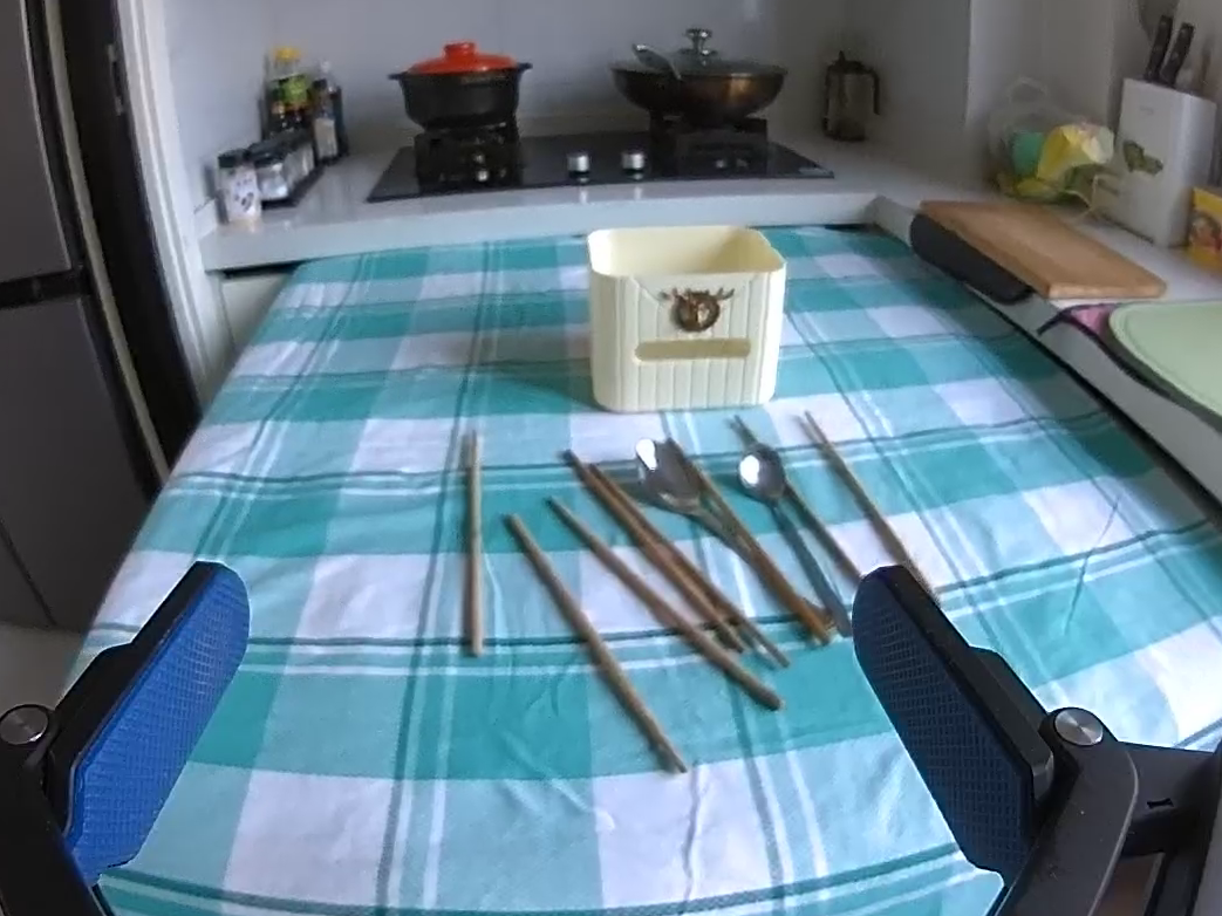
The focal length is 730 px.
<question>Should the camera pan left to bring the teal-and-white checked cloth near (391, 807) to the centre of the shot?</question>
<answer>Yes.</answer>
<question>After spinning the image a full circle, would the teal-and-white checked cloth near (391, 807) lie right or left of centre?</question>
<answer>Left.</answer>
